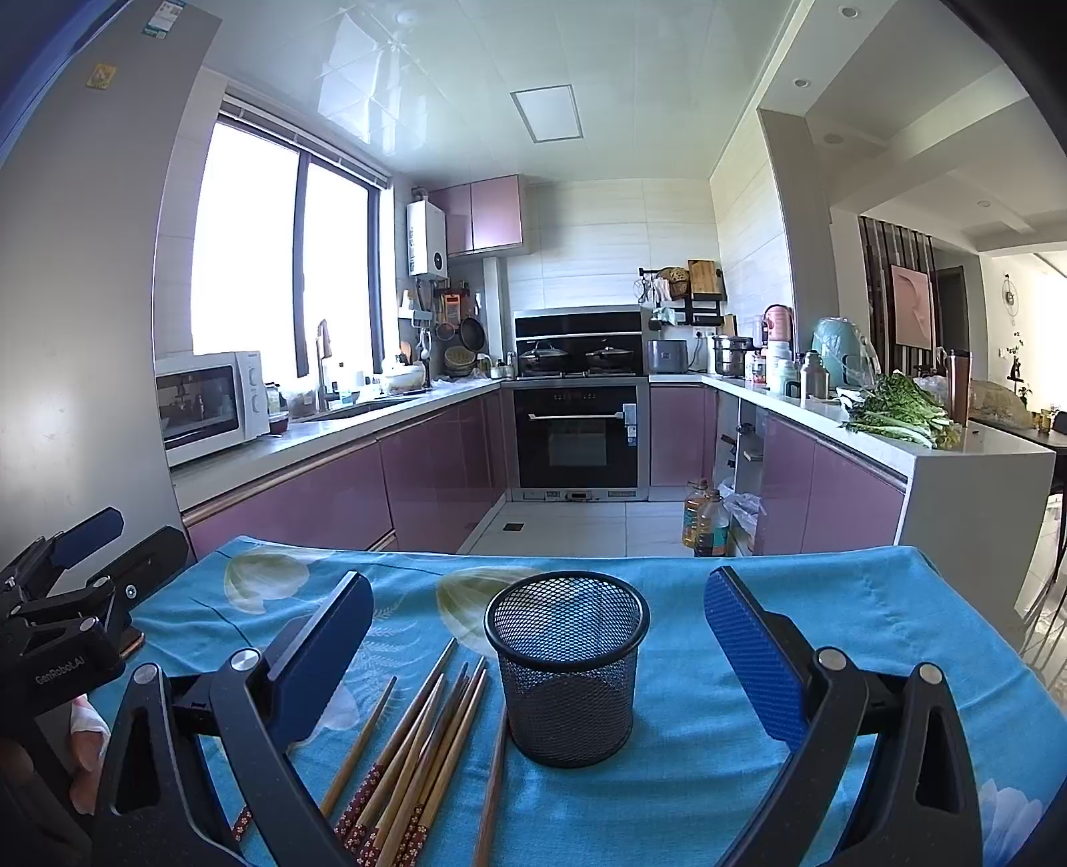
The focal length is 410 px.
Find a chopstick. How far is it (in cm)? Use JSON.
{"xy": [394, 741], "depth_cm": 20.3}
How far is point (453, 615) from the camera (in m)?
0.35
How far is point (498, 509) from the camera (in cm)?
247.2
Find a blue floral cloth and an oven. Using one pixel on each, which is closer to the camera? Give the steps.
Blue floral cloth: at (698, 763), depth ≈ 17.7 cm
Oven: at (579, 441), depth ≈ 243.4 cm
Comparison: 17.7 < 243.4
Closer: blue floral cloth
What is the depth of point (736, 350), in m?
1.85
